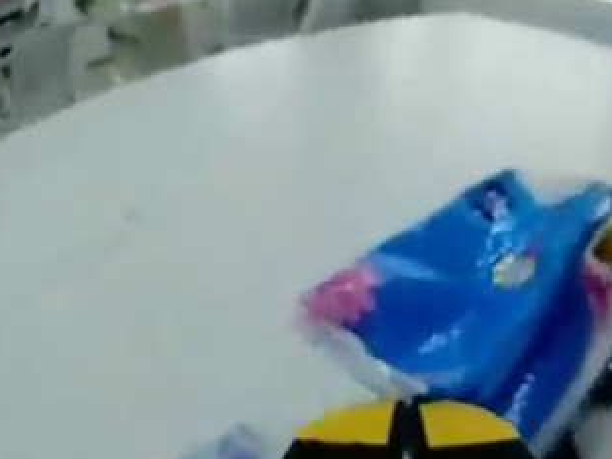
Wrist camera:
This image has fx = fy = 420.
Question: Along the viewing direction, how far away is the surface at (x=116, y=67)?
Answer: 299.9 centimetres

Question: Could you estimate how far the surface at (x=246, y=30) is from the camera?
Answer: 220.4 centimetres

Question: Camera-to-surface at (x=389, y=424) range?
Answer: 9.1 centimetres

